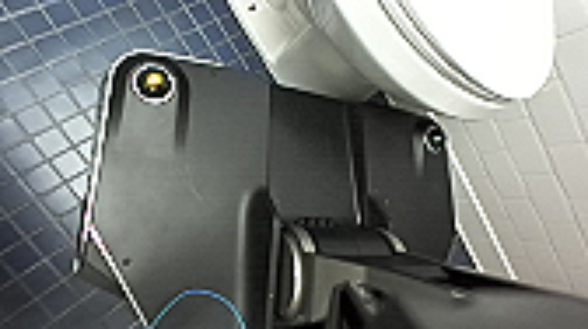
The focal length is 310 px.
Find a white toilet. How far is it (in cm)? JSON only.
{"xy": [453, 54], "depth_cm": 41.6}
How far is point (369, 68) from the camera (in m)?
0.491
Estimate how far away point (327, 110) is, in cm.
60.1
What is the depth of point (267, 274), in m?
0.408
